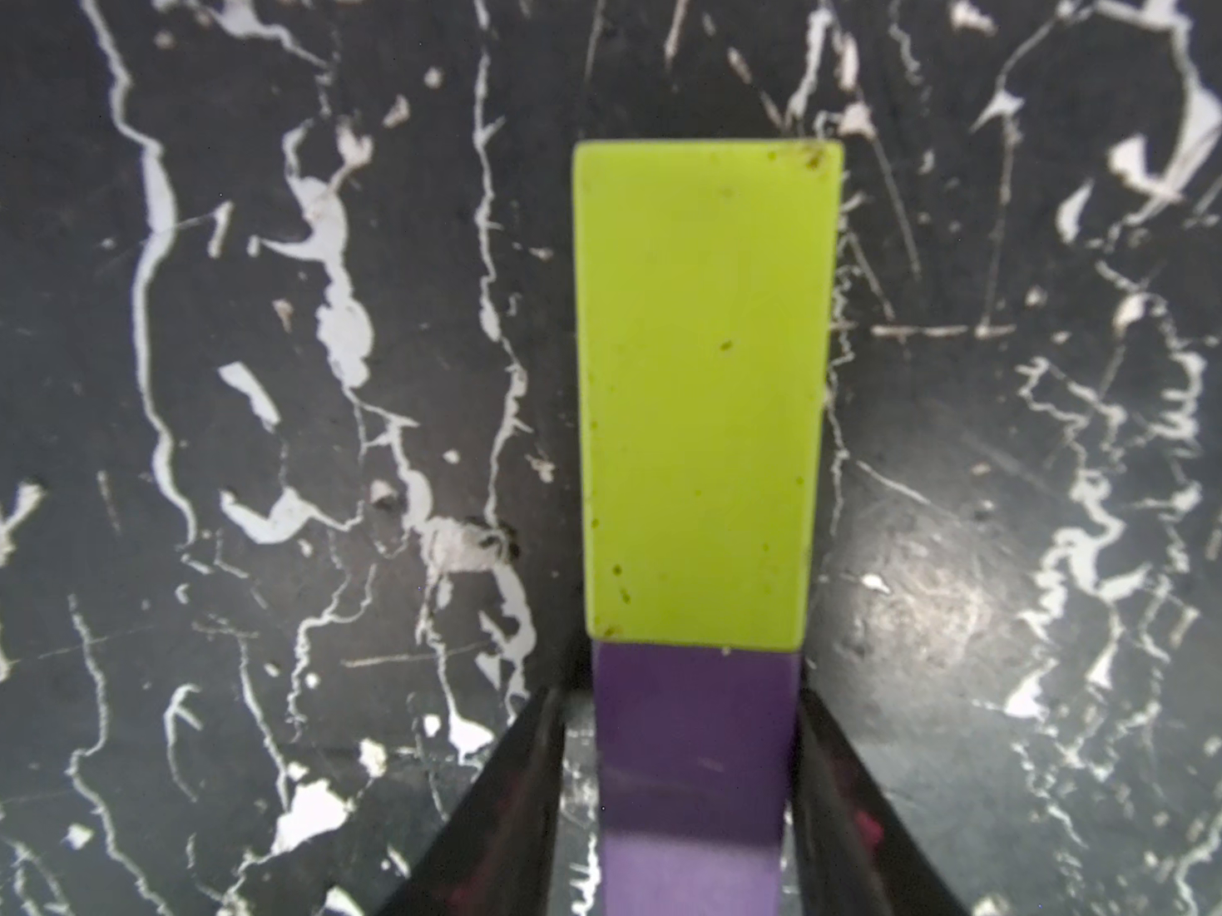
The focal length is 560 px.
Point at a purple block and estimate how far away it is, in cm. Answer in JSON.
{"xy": [695, 706], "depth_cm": 8.0}
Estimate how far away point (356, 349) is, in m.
0.086
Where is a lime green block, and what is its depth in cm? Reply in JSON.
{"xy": [706, 221], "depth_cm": 6.2}
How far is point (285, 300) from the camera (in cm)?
8.5
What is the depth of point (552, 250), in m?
0.079
